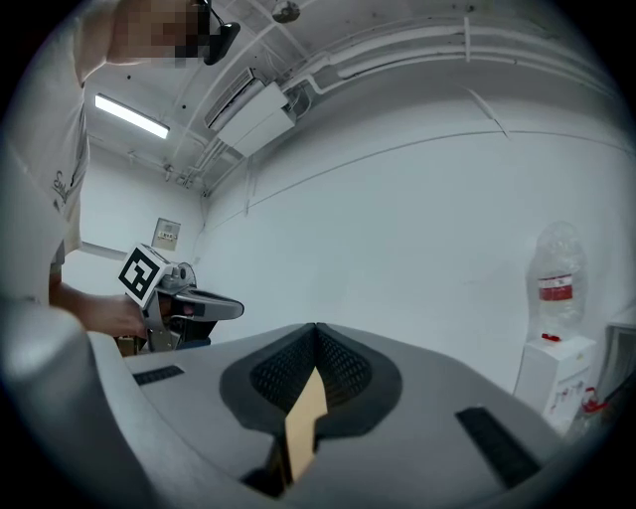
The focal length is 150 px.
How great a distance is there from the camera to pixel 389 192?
88.5 centimetres

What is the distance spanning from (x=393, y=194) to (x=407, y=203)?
115mm

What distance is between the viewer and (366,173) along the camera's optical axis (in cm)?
100.4

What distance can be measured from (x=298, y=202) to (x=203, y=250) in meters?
2.27

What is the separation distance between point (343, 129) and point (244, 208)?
145.4 cm

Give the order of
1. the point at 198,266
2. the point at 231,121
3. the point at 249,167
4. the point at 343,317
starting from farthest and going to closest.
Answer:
the point at 198,266, the point at 249,167, the point at 231,121, the point at 343,317

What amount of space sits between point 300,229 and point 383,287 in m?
0.76

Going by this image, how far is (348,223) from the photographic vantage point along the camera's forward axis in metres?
0.99

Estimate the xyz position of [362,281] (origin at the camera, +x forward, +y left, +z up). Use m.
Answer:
(0.852, -0.253, -0.189)

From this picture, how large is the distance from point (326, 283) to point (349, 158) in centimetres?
100.4

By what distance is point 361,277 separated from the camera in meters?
0.86

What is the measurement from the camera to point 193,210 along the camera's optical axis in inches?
98.93

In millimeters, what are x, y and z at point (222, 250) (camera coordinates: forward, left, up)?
(1909, 1368, -7)

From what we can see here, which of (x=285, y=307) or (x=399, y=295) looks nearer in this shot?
(x=399, y=295)

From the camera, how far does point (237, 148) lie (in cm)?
161.2

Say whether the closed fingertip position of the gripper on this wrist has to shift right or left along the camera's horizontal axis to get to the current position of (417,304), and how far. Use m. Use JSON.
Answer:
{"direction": "right", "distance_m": 0.515}

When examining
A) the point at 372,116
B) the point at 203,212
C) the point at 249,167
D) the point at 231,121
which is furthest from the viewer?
the point at 203,212

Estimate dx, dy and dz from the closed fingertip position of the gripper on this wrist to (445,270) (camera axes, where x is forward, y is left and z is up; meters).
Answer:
(0.524, -0.652, -0.056)

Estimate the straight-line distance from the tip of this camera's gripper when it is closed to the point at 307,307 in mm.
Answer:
963

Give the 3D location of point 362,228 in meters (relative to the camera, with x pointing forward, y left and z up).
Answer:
(0.930, -0.274, 0.136)

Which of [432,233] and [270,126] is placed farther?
[270,126]

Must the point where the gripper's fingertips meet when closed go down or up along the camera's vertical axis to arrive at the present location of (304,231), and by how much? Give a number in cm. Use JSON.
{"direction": "up", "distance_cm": 19.9}

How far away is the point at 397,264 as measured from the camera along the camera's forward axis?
76.9 cm

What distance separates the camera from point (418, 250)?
727 mm

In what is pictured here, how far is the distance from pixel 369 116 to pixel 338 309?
5.539ft

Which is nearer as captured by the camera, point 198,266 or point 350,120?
point 350,120

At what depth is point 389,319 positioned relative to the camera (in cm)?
72.2
